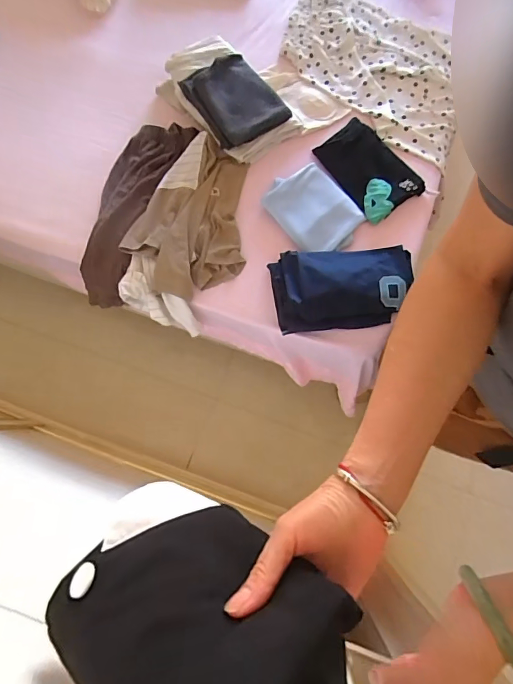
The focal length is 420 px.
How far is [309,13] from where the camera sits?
1.004m

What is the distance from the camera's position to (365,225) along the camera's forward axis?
90.1 cm

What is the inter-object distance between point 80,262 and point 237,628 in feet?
2.653

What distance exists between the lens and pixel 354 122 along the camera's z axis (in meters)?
0.933

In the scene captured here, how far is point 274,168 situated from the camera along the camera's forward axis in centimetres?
95.3

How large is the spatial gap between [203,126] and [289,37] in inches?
13.89

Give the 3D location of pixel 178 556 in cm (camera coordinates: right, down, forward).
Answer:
(-5.5, 15.3, 34.5)

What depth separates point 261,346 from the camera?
1016mm

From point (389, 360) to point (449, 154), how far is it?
2.946ft

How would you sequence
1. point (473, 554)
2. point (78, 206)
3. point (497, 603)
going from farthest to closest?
point (473, 554) → point (78, 206) → point (497, 603)

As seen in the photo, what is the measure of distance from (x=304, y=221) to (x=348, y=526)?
70.9 centimetres

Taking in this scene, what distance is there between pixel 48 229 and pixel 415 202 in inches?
32.91

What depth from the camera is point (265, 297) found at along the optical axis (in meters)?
0.908

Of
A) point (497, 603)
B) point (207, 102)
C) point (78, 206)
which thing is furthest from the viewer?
point (78, 206)

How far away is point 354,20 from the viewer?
3.266ft

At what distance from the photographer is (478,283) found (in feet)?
1.082

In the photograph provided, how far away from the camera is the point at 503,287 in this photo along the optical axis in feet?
1.081

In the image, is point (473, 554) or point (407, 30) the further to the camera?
point (473, 554)

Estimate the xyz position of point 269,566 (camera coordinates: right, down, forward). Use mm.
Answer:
(11, 152, 322)

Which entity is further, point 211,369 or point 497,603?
point 211,369

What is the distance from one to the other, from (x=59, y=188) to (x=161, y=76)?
395 millimetres

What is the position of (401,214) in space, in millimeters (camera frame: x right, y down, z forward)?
(336, -298, 907)
